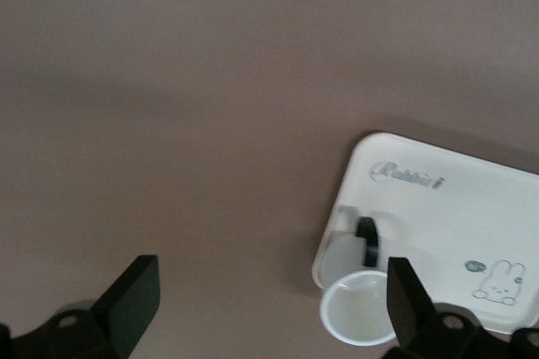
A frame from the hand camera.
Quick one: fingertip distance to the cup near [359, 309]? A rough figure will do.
34 cm
